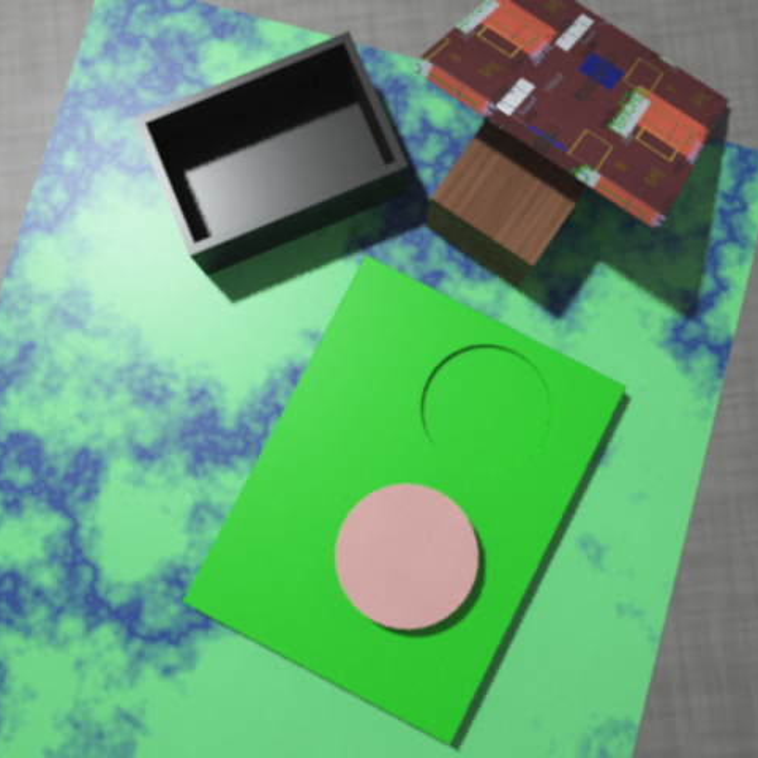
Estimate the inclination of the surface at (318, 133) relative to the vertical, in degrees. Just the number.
90
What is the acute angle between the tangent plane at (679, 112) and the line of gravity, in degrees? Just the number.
53
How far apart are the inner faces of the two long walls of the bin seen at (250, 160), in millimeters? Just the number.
52
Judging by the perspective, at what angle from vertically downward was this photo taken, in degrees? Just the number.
6
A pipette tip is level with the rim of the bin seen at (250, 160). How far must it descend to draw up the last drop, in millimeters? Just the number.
32
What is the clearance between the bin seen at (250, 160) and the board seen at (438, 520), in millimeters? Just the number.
20
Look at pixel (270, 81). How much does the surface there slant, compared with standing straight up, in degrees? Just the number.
1
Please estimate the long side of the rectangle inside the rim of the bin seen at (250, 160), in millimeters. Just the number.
83
